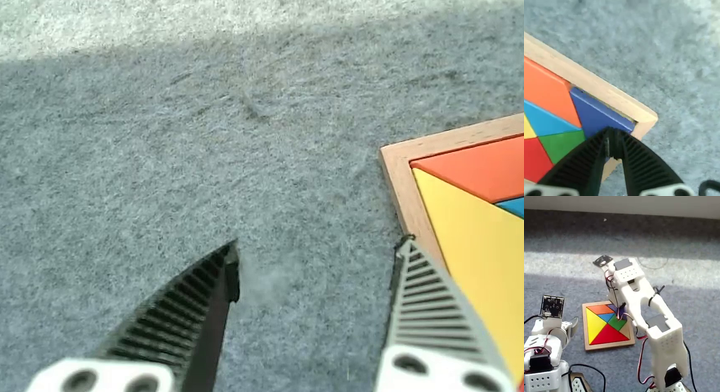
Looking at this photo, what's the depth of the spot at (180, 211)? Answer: 0.190 meters
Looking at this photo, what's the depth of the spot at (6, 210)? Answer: 0.210 meters
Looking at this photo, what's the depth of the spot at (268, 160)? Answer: 0.190 meters
